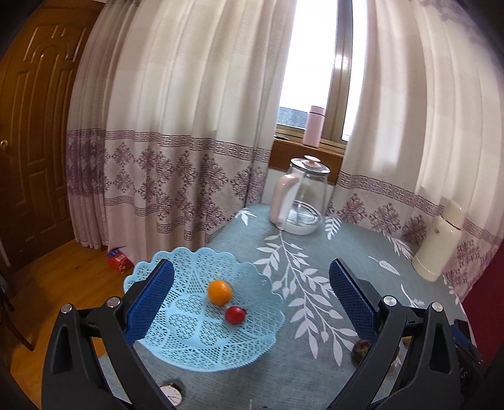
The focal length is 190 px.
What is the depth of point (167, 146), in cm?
71.8
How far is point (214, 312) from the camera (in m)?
0.264
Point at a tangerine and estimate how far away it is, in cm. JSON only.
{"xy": [219, 292], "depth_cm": 27.1}
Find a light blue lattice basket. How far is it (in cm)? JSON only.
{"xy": [189, 335], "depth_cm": 21.3}
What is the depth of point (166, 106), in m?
0.656
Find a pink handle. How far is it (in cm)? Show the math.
Pixel: (287, 181)
Edges: (269, 218), (292, 174)
Span in pixels = sqrt((292 - 269)^2 + (218 - 174)^2) = 50 px
Real span ≈ 12.6 cm
Depth = focal length * real span / span in pixels = 190 * 12.6 / 50 = 47.9 cm
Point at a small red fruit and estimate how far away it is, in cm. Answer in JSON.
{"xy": [235, 313], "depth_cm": 24.8}
